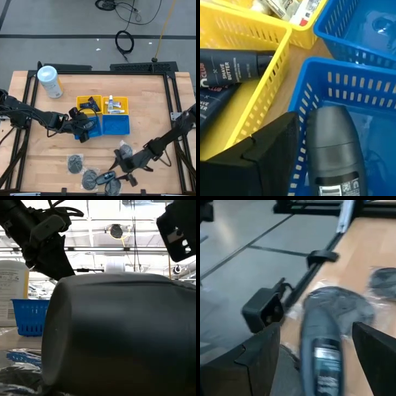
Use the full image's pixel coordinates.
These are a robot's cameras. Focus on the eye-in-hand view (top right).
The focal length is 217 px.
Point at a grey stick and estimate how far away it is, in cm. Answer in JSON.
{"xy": [334, 149], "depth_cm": 15.5}
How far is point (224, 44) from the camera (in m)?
0.243
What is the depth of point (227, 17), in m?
0.207
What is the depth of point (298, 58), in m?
0.241
